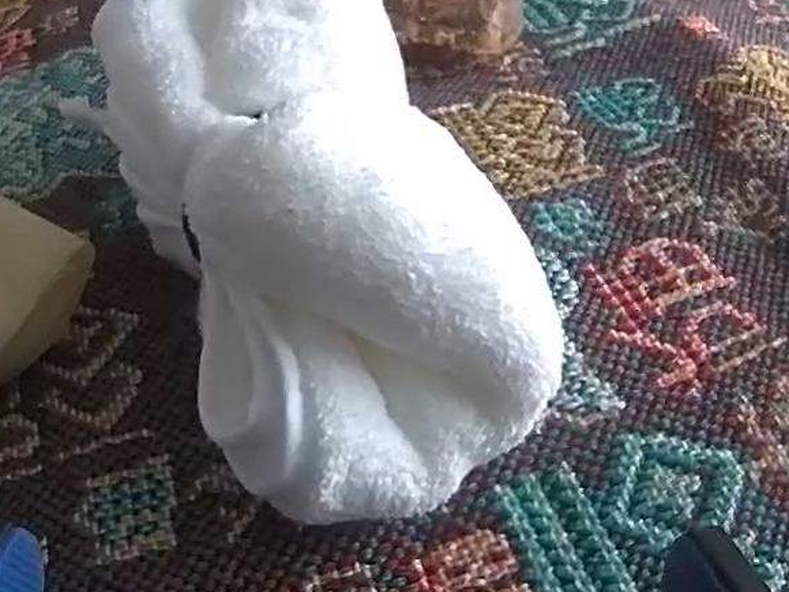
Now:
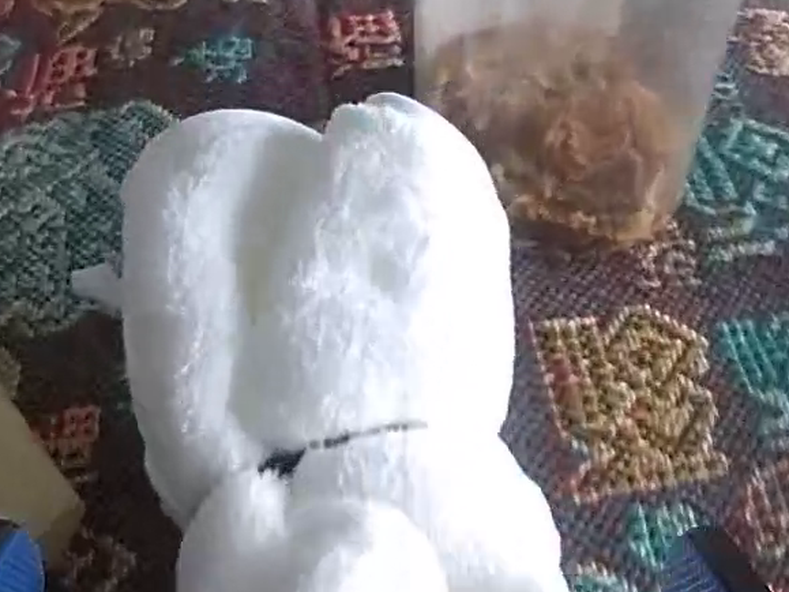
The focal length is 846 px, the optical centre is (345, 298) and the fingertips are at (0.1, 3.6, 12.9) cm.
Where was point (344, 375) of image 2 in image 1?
[281, 59]
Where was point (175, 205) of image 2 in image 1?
[139, 6]
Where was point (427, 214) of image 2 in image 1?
out of view
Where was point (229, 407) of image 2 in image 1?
[203, 95]
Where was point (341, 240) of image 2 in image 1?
out of view
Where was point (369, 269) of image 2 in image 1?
[286, 10]
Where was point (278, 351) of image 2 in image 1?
[231, 59]
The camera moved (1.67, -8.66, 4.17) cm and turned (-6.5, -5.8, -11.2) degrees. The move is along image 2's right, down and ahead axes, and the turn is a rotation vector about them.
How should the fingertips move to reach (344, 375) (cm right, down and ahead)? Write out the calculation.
Match in image 1: (281, 59)
Lens distortion: small
Corrected for the turn = (281, 59) rotated by (6.5, 5.8, 11.2) degrees = (425, -48)
Parallax in y = -48 − 375 = -423 px
Pixels from centre = -48 − 298 = -346 px
Depth = (focal length × move down − pixels from centre × move ahead) ÷ parallax = (846 × (-8.66) − (-346) × 4.17) ÷ (-423) = (-7326.36 − (-1442.82)) ÷ (-423) = -5883.54 ÷ (-423) = 13.9 cm
Right of the camera = (x − centre x) × depth ÷ focal length = (344 − 345) × 13.9 ÷ 846 = 0.0 cm
Down from the camera = (y − centre y) × depth ÷ focal length = (375 − 298) × 13.9 ÷ 846 = 1.3 cm
Offset = (right, down, depth) − fingertips = (0.0, 1.3, 13.9) − (0.1, 3.6, 12.9) = (-0.1, -2.3, 1.0) cm
Between the fingers? no
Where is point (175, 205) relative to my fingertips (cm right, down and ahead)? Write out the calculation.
Match in image 1: (139, 6)
Lens distortion: too large to triangulate
Depth by eye ≈ 15.6 cm
Right of the camera = (x − centre x) × depth ÷ focal length = (175 − 345) × 15.6 ÷ 846 = -3.1 cm
Down from the camera = (y − centre y) × depth ÷ focal length = (205 − 298) × 15.6 ÷ 846 = -1.7 cm
Offset = (right, down, depth) − fingertips = (-3.1, -1.7, 15.6) − (0.1, 3.6, 12.9) = (-3.2, -5.3, 2.7) cm
Between the fingers? no
